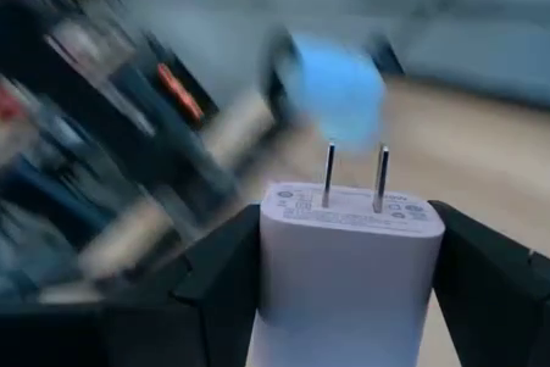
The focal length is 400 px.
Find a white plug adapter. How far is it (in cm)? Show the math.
Position in the image: (351, 239)
Opposite edges: (261, 258), (434, 266)
Span in pixels = sqrt((434 - 261)^2 + (266 - 258)^2) = 173 px
Physical span ≈ 3.8 cm
Distance = focal length * physical span / span in pixels = 400 * 3.8 / 173 = 8.8 cm
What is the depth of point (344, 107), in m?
0.578
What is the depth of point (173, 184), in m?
0.625
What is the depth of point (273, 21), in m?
3.231
